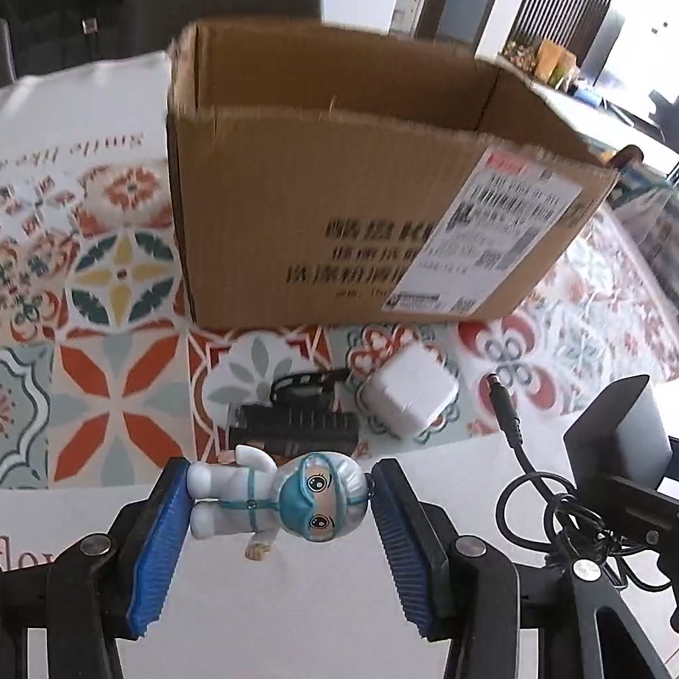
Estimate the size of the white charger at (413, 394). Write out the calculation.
Actual size ≈ 4.4 cm
Edges: (383, 365), (437, 418)
Size in pixels = √((437 - 383)² + (418 - 365)²) = 76 px
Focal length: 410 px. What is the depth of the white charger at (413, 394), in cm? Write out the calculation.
Depth = focal length × actual size / size in pixels = 410 × 4.4 / 76 = 23.7 cm
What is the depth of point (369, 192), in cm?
17.0
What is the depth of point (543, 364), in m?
0.283
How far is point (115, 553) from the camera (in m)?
0.073
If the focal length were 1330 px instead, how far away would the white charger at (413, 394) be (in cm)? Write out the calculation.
Depth = focal length × actual size / size in pixels = 1330 × 4.4 / 76 = 77.0 cm
